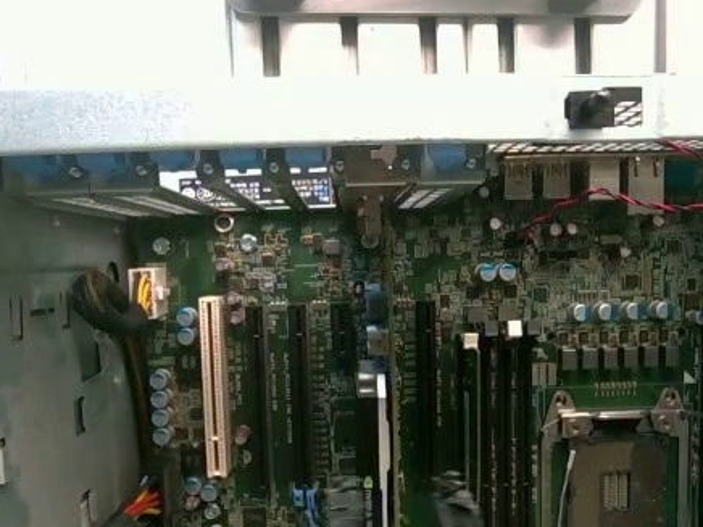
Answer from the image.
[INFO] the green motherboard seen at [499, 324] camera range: 29.8 cm
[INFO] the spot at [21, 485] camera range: 20.2 cm
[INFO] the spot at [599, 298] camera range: 31.0 cm
